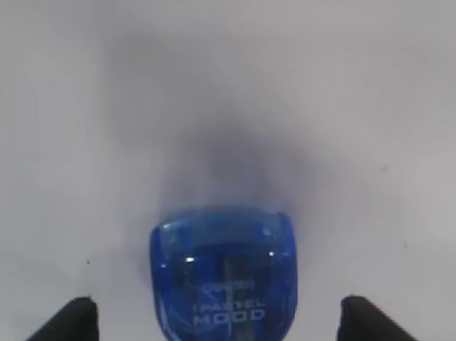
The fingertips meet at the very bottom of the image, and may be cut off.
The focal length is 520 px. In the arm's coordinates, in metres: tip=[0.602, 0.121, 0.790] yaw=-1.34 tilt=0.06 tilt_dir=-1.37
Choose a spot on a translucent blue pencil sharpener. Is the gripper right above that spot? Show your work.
Translucent blue pencil sharpener: pixel (222, 262)
Going straight down, the gripper lands at: (217, 320)
Offset right in the picture ≈ 0.000 m
Offset up in the picture ≈ 0.014 m
Picture right, in the arm's axes = (cos(yaw), sin(yaw)) = (cos(-1.34), sin(-1.34)) = (0.229, -0.973)
Picture up, in the arm's axes = (-sin(yaw), cos(yaw)) = (0.973, 0.229)
Move = offset right * picture right + offset up * picture up = 0.000 * (0.229, -0.973) + 0.014 * (0.973, 0.229) = (0.014, 0.003) m
Target = tip + move = (0.602, 0.121) + (0.014, 0.003) = (0.616, 0.124) m
Length of the move = sqrt(0.014^2 + 0.003^2) = 0.014 m
Lined up (within 0.02 m)? 0.014 < 0.02, so yes
